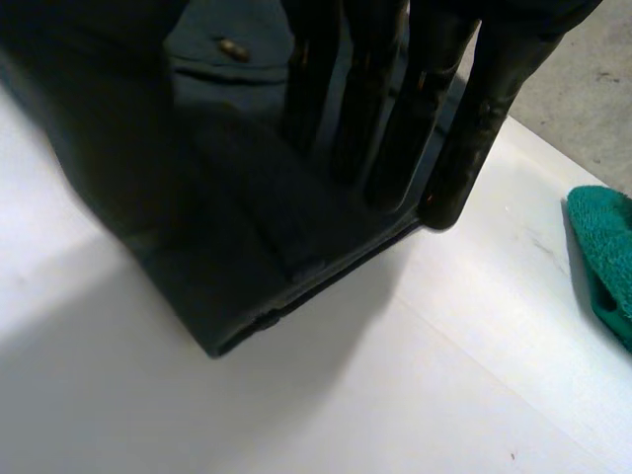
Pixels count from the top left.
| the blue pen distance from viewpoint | can't see any blue pen |
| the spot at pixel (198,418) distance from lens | 10.4 cm |
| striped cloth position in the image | not in view |
